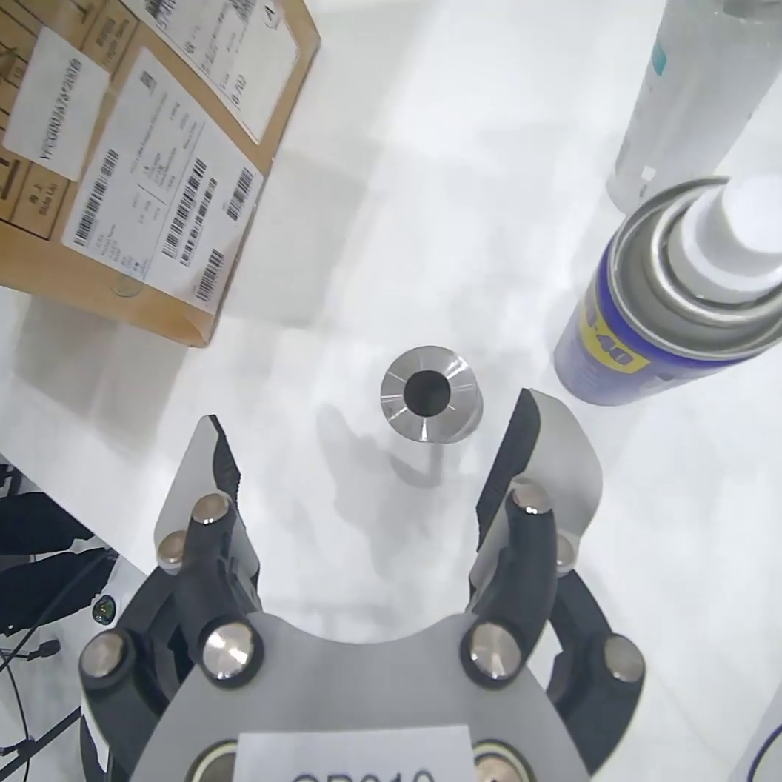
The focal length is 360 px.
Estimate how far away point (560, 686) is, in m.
0.064
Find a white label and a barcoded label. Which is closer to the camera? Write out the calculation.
White label: pixel (164, 202), depth: about 18.7 cm
Barcoded label: pixel (88, 218), depth: about 15.8 cm
Depths: 15.8 < 18.7
Answer: barcoded label
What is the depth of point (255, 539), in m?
0.227
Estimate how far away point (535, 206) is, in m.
0.179
